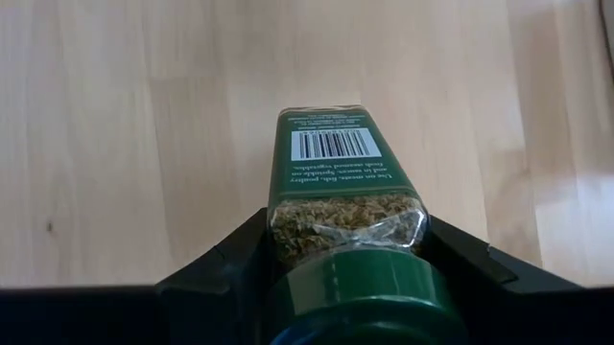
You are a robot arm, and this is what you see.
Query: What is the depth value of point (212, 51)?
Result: 21 cm
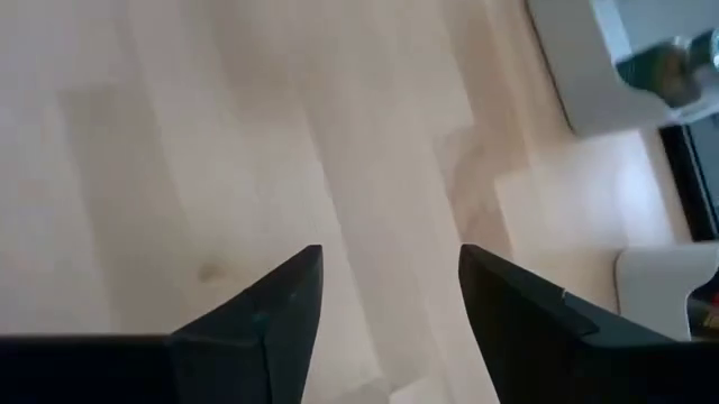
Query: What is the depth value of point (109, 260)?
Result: 21 cm
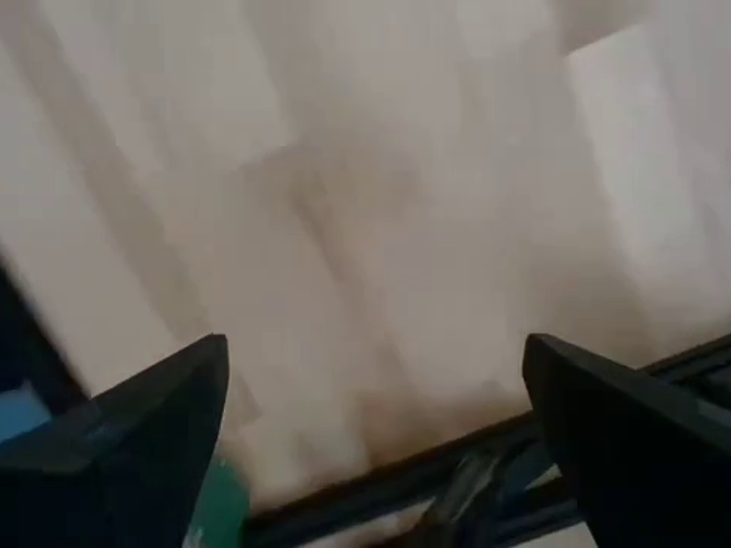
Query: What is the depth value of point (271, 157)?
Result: 27 cm
